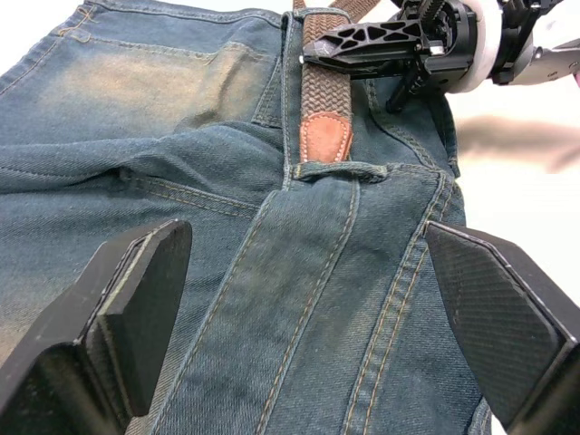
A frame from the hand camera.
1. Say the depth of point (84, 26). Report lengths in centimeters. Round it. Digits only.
35
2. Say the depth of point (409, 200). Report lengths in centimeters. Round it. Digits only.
22
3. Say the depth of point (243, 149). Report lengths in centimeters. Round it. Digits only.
26
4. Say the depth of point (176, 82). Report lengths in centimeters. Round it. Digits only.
31
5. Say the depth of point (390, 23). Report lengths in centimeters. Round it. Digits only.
25
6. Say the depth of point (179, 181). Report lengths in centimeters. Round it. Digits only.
24
